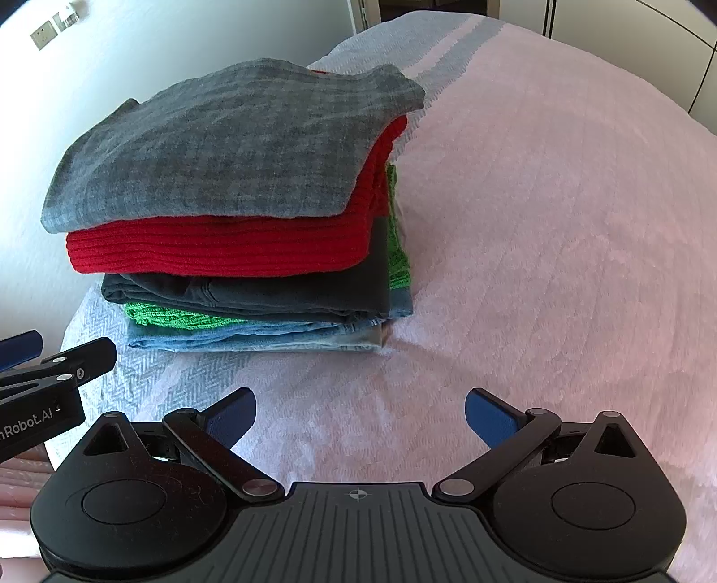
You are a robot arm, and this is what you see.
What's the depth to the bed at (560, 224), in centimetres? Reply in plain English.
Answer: Looks like 35 cm.
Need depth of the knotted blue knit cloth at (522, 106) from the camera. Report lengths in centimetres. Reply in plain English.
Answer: This image doesn't seem to have a knotted blue knit cloth in it.
